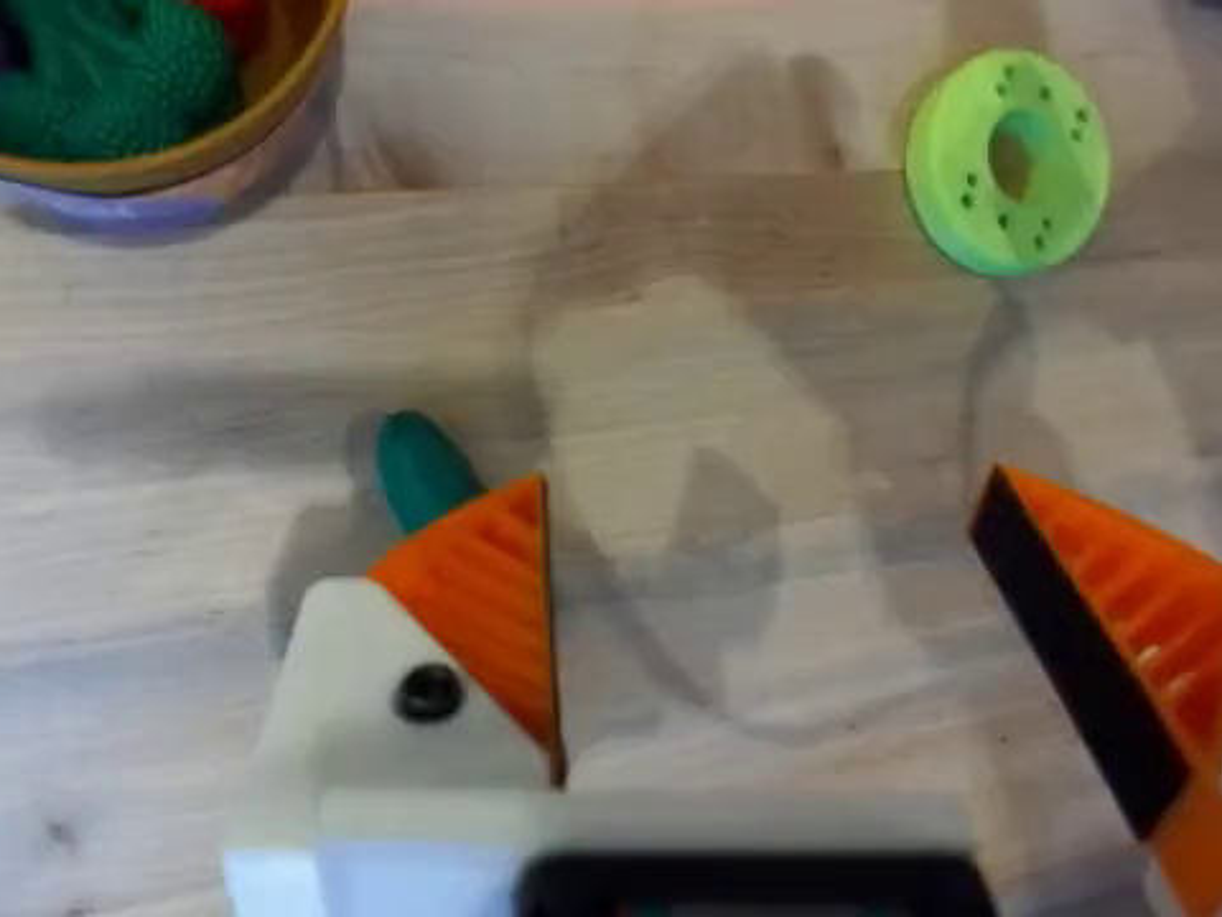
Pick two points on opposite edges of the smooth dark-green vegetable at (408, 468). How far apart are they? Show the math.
Physical size ≈ 2.8 cm
Opposite edges: (379, 487), (453, 442)
Size in pixels = √((453 - 379)² + (487 - 442)²) = 87 px
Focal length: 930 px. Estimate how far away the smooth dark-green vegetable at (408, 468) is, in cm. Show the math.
Depth = focal length × physical size / size in pixels = 930 × 2.8 / 87 = 29.9 cm
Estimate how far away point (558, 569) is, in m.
0.340
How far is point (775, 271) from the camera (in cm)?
36.5
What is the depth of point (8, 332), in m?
0.291
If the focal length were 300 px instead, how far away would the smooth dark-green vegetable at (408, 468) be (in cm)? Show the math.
Depth = focal length × physical size / size in pixels = 300 × 2.8 / 87 = 9.7 cm
